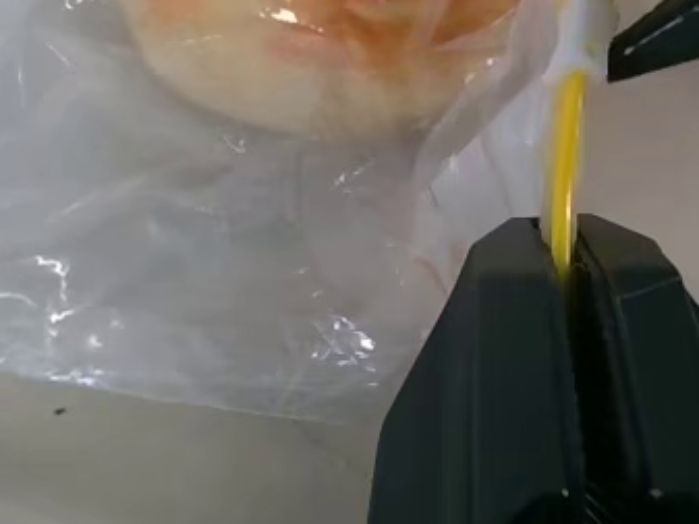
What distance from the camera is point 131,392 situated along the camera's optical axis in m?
0.11

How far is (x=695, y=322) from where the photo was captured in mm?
67

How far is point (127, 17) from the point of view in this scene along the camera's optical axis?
14.7 cm

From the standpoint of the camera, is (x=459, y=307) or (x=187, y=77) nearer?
(x=459, y=307)

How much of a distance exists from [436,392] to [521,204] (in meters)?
0.04

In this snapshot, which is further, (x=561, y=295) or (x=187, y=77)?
(x=187, y=77)

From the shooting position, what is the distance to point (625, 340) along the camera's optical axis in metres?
0.07

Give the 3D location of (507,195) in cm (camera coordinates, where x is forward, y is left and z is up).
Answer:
(10.0, -2.0, 0.8)

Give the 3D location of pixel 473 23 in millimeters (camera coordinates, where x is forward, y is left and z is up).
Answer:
(140, -22, 43)

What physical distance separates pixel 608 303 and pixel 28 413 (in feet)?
0.26

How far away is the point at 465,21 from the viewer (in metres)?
0.14

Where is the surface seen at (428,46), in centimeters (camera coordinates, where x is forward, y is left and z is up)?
(13.9, -1.4, 3.8)

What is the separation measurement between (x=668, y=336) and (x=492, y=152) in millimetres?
52

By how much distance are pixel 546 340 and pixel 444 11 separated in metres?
0.09

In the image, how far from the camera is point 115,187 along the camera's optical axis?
0.14 m

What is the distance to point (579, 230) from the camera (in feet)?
0.27

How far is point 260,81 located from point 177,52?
16 mm

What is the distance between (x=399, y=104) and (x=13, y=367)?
69 millimetres

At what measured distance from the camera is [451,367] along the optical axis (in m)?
0.07

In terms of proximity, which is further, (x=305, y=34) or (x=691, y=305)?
(x=305, y=34)

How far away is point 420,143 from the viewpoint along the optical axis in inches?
5.35
